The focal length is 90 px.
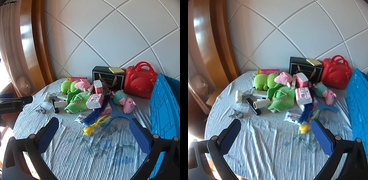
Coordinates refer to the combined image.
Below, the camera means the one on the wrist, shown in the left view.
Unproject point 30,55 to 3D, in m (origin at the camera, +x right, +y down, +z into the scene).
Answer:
(-0.750, -0.448, 0.822)

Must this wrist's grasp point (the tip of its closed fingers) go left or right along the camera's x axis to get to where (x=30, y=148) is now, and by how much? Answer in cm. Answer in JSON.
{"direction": "left", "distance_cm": 6.1}

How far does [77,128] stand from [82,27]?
2.713 ft

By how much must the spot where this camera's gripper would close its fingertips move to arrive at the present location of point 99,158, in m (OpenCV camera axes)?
(0.041, 0.305, 0.204)

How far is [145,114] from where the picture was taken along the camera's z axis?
0.508 m

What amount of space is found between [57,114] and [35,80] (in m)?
0.820

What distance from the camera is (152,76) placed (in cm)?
51.6

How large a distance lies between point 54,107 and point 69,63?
526 mm

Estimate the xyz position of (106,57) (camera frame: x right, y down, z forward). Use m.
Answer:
(0.149, -0.302, 0.734)

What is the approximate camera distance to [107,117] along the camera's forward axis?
1.727 ft

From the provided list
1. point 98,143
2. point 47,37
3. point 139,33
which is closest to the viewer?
point 98,143

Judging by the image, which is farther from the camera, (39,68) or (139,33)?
(39,68)

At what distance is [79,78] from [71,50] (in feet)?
1.027

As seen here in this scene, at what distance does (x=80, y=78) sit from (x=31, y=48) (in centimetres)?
71.7

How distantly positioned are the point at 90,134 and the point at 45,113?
391 millimetres

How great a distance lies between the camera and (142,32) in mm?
480

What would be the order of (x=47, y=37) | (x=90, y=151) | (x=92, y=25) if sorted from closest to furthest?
(x=90, y=151) → (x=92, y=25) → (x=47, y=37)

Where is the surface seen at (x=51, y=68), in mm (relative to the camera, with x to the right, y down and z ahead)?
(-472, -267, 952)

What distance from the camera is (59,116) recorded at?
1.868ft

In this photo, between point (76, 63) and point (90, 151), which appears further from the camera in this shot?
point (76, 63)

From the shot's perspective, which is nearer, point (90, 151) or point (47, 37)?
point (90, 151)

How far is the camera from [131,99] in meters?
0.564

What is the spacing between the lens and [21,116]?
55.7cm

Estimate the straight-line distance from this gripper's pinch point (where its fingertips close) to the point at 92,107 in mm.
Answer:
404

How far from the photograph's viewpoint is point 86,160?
326mm

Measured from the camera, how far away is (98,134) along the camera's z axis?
44.6 cm

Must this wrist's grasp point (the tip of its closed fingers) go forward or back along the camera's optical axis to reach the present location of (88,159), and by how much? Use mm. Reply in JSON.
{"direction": "forward", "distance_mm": 199}
